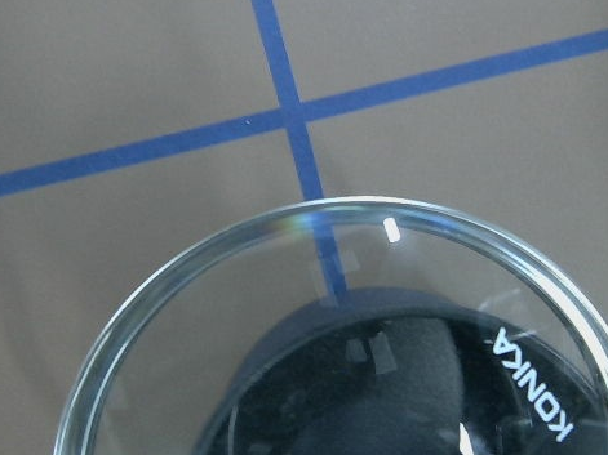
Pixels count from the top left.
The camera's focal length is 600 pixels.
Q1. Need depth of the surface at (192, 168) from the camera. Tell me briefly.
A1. I'd say 11.6 inches.

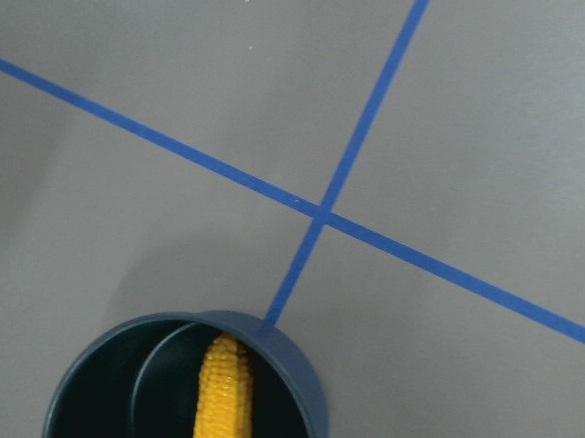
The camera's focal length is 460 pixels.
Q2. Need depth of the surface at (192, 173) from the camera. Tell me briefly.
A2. I'd say 14.6 inches.

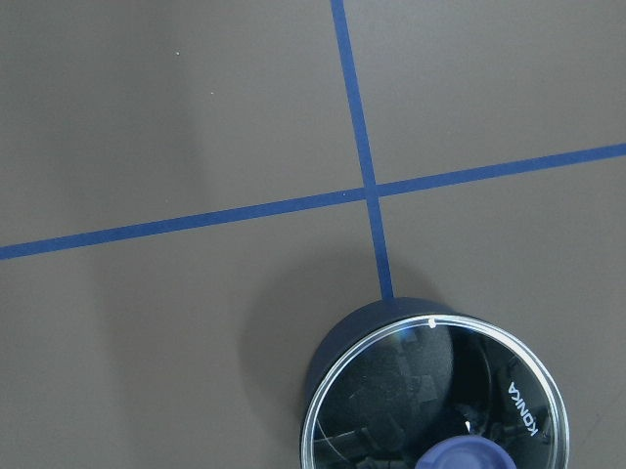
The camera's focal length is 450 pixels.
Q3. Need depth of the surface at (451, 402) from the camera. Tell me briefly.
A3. I'd say 14.8 inches.

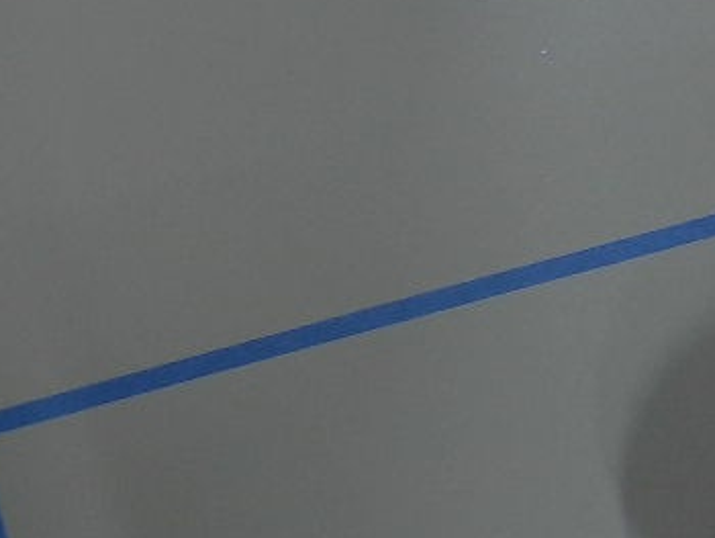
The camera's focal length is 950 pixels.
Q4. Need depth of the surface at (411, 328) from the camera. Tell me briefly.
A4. I'd say 17.1 inches.

